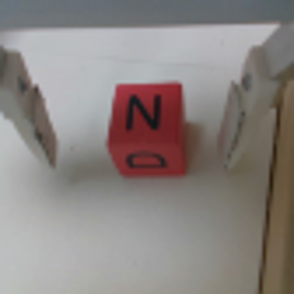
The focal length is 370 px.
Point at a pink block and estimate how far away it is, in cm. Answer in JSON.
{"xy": [145, 134], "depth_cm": 16.6}
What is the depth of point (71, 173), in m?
0.20
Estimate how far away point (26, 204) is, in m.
0.20
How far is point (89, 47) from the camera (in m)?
0.25
